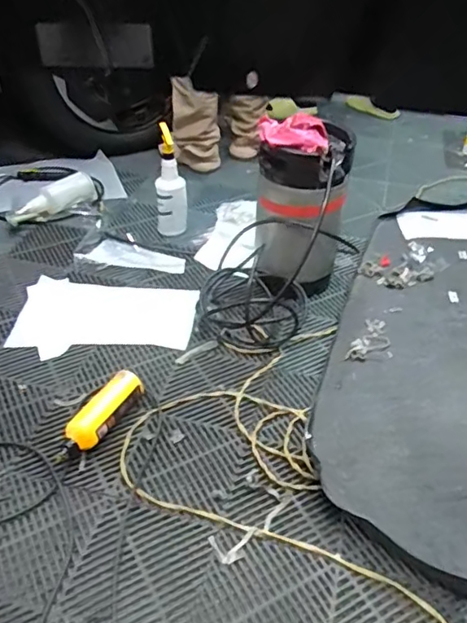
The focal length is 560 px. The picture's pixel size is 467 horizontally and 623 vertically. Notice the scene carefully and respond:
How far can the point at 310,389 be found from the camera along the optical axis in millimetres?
1122

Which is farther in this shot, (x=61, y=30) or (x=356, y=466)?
(x=356, y=466)

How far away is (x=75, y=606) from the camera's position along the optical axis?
31.51 inches

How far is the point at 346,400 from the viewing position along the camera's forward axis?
1.087m

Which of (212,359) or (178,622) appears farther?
(212,359)

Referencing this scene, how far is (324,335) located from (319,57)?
814 mm

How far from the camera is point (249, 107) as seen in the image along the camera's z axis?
1727 millimetres

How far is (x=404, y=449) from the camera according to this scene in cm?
100.8

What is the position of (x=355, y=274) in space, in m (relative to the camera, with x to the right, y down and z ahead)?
(0.304, -0.094, 1.395)

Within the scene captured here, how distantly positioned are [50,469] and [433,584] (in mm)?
642

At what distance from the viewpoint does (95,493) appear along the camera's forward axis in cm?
92.5

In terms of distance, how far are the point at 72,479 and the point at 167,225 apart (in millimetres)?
771

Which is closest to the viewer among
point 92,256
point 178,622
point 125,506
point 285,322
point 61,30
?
point 61,30

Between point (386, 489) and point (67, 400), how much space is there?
1.987 feet

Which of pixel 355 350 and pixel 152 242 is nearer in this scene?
pixel 355 350

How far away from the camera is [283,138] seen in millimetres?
1117

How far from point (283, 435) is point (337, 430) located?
9.9cm

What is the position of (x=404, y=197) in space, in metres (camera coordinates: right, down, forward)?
(0.518, -0.345, 1.689)

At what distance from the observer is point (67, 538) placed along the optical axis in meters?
0.869

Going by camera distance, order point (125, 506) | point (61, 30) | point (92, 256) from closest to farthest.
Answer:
point (61, 30)
point (125, 506)
point (92, 256)

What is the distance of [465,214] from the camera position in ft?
5.112

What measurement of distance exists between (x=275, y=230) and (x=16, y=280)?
619 millimetres

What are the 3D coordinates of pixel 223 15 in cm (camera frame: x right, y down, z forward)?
(-1.0, -29.9, 56.4)
